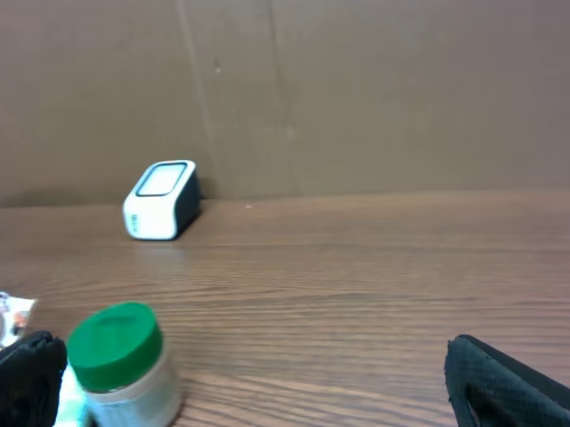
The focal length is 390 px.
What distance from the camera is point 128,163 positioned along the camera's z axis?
722mm

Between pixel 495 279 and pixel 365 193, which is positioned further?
pixel 365 193

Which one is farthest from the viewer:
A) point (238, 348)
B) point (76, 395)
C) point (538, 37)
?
point (538, 37)

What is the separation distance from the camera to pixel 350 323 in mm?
363

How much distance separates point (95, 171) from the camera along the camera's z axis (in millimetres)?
755

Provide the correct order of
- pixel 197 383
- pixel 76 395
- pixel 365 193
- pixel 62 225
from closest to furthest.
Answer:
pixel 76 395, pixel 197 383, pixel 365 193, pixel 62 225

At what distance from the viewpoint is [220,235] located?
1.848 feet

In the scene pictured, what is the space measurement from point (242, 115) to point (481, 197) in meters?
0.371

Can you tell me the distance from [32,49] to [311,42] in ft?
1.702

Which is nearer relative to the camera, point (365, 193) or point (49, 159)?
point (365, 193)

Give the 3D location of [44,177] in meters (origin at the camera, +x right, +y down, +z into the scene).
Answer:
(-0.524, -0.079, 0.805)

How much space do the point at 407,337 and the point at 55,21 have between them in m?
0.726

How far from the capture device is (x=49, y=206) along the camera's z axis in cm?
81.6

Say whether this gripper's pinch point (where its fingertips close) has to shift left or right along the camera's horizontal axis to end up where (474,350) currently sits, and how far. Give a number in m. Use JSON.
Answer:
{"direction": "right", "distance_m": 0.047}

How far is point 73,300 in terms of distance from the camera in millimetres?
462

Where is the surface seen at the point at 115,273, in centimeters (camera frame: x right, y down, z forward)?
(-22.9, 8.1, 50.7)

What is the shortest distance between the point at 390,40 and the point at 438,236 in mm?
261

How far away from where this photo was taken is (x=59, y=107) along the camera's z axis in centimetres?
71.0

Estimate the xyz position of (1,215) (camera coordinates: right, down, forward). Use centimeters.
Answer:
(-62.9, 0.4, 81.4)

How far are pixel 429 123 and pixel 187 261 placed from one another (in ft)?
1.250

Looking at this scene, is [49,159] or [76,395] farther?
[49,159]

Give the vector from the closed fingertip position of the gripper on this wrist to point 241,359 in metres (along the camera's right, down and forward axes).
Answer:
(-0.033, 0.096, 0.246)

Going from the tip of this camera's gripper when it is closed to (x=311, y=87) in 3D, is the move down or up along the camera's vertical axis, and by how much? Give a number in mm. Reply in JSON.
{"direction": "up", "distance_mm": 219}

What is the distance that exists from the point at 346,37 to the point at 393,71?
79 mm

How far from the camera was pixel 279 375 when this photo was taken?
0.319m

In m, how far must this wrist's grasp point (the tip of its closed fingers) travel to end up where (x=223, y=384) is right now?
0.251

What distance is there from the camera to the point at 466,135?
53.6cm
